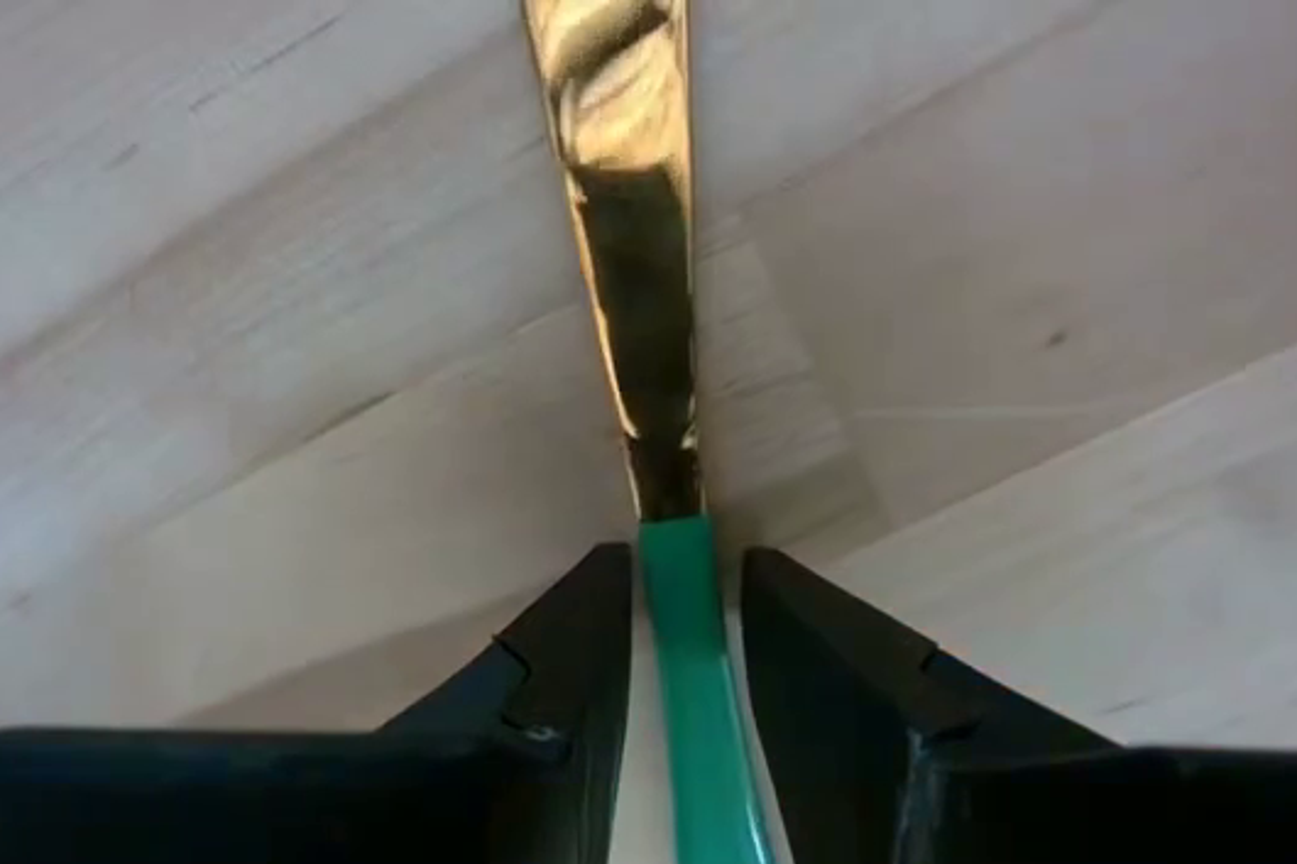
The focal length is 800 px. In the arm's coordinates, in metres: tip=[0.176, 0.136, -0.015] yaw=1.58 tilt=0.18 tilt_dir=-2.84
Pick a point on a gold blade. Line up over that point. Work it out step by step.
Gold blade: pixel (625, 221)
Where the gripper would land: (660, 587)
Gap right in the image: about -0.006 m
Gap up in the image: about 0.048 m
Image right, in the arm's axes = (cos(yaw), sin(yaw)) = (cos(1.58), sin(1.58)) = (-0.009, 1.000)
Image up, in the arm's axes = (-sin(yaw), cos(yaw)) = (-1.000, -0.009)
Move = gap right * image right + gap up * image up = -0.006 * (-0.009, 1.000) + 0.048 * (-1.000, -0.009) = (-0.048, -0.006) m
Target = tip + move = (0.176, 0.136) + (-0.048, -0.006) = (0.128, 0.130) m
Length of the move = sqrt((-0.048)^2 + (-0.006)^2) = 0.048 m
Lined up before moving (within 0.02 m)? 0.048 >= 0.02, so no
